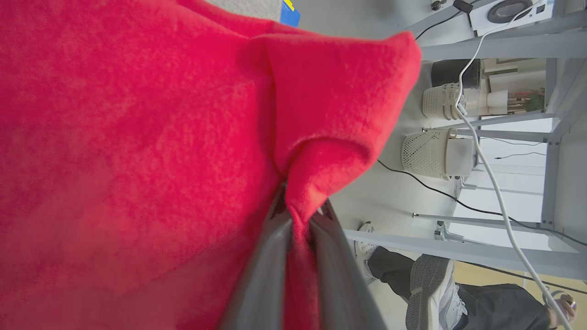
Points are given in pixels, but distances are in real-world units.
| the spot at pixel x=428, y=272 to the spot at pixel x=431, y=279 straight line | 25 millimeters |
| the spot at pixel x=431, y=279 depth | 710 millimeters |
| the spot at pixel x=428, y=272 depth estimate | 730 millimeters |
